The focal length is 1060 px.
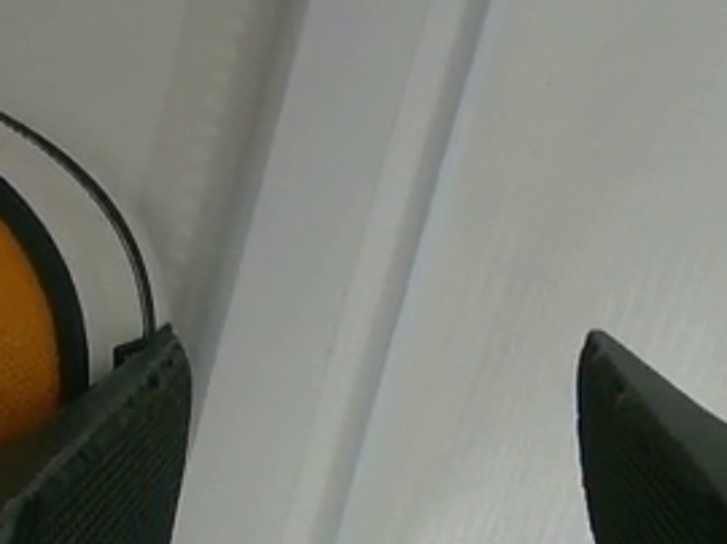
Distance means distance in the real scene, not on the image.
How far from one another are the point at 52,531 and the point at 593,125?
22.7 centimetres

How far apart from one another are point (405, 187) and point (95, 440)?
20.4cm

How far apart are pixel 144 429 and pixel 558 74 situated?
0.649 feet

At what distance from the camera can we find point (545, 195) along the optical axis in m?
0.297

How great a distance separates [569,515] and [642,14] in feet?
0.474

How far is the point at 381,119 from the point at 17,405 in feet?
0.632

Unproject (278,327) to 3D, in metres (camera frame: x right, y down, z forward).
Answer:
(-0.025, 0.016, 0.319)

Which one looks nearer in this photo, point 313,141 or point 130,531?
point 130,531

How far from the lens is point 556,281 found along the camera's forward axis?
11.82 inches

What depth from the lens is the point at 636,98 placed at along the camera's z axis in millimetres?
288

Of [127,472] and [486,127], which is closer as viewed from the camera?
[127,472]

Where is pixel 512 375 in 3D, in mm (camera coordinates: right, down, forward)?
(43, 30, 307)

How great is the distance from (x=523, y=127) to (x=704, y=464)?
0.208m

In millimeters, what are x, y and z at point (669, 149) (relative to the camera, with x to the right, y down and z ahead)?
(84, -34, 288)

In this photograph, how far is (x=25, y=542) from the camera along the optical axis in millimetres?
88

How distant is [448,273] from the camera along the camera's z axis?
0.306m

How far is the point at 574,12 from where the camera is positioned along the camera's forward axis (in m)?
0.288

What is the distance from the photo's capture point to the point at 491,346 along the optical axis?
12.09 inches

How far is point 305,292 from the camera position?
1.035 ft

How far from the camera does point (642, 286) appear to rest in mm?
296
